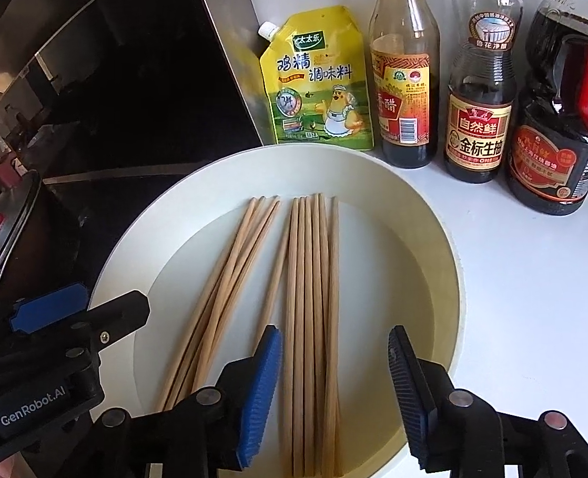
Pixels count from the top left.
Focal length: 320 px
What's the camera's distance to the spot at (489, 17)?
I'd say 6.6 in.
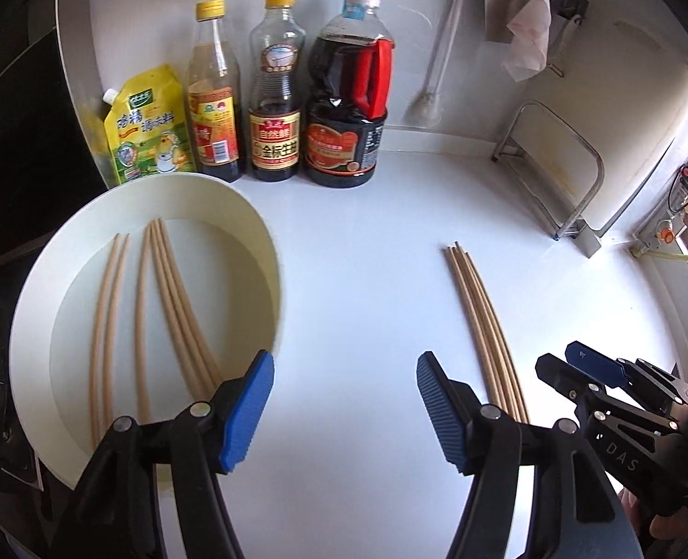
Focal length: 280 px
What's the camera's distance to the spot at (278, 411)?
I'd say 8.1 in.
